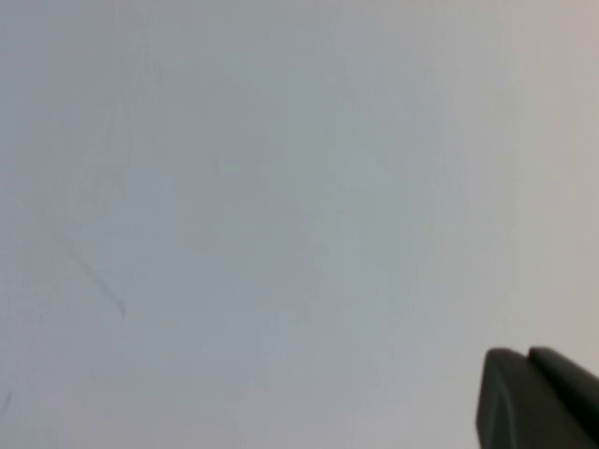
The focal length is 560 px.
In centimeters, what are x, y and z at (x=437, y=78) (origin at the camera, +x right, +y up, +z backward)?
(14.1, 16.0, -56.1)

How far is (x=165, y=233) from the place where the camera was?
574mm

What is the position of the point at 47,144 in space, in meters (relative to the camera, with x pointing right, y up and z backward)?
(-0.244, 0.094, -0.559)

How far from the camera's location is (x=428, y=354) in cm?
59.5

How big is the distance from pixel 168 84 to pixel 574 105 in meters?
0.404

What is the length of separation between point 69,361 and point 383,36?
0.458m

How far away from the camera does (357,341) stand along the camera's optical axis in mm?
591

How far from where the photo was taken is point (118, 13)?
545 millimetres

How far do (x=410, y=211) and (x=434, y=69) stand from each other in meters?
0.142

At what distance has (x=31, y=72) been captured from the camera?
549 millimetres

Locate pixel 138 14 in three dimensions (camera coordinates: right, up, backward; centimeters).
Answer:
(-15.1, 21.7, -54.6)

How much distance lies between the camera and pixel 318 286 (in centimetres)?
58.4

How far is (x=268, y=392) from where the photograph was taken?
59.4cm

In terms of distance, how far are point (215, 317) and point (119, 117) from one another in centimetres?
22.3

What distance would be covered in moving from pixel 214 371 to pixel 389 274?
21.0 centimetres

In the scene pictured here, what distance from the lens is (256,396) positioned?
59.4cm

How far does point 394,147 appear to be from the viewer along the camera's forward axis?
570mm

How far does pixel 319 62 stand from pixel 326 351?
29.5cm
